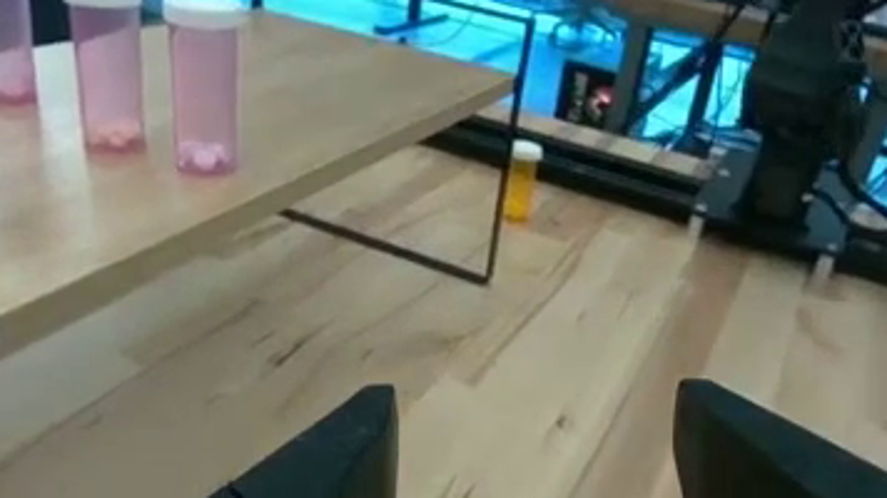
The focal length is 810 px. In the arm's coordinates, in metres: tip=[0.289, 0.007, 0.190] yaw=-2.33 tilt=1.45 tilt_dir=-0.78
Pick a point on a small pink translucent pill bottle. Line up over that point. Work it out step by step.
Small pink translucent pill bottle: at (208, 18)
Where the gripper would land: below the picture
Gap right in the picture ≈ -0.101 m
Gap up in the picture ≈ 0.198 m
Picture right, in the arm's axes = (cos(yaw), sin(yaw)) = (cos(-2.33), sin(-2.33)) = (-0.688, -0.725)
Picture up, in the arm's axes = (-sin(yaw), cos(yaw)) = (0.725, -0.688)
Move = gap right * picture right + gap up * picture up = -0.101 * (-0.688, -0.725) + 0.198 * (0.725, -0.688) = (0.213, -0.063) m
Target = tip + move = (0.289, 0.007) + (0.213, -0.063) = (0.502, -0.056) m
Length of the move = sqrt(0.213^2 + (-0.063)^2) = 0.222 m
Lined up before the move (within 0.02 m)? 0.222 >= 0.02, so no
